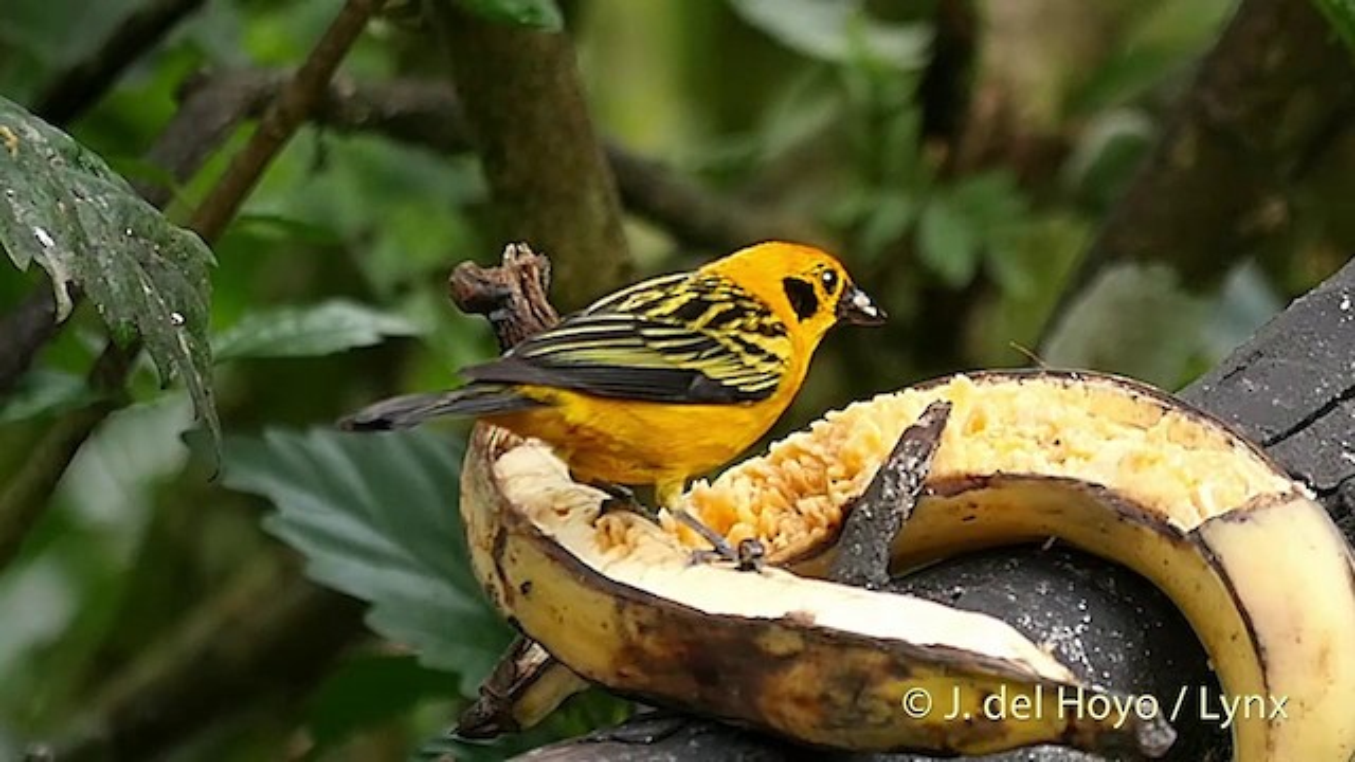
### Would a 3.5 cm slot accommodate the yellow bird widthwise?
nope

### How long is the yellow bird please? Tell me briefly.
I'd put the yellow bird at 12.8 cm.

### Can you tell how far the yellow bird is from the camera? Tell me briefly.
Roughly 76.5 cm from the viewpoint.

